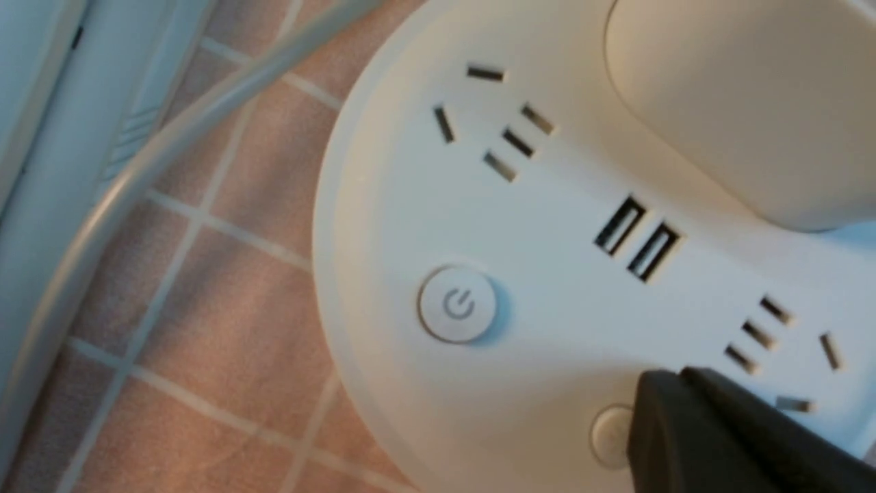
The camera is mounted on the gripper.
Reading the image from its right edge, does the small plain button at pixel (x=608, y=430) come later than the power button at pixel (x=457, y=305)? No.
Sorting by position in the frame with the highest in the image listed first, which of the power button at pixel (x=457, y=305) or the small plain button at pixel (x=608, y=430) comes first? The power button.
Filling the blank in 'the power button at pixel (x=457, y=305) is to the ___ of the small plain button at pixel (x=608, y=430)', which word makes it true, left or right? Left.
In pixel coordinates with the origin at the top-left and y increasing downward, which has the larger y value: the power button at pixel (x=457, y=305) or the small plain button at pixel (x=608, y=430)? The small plain button.
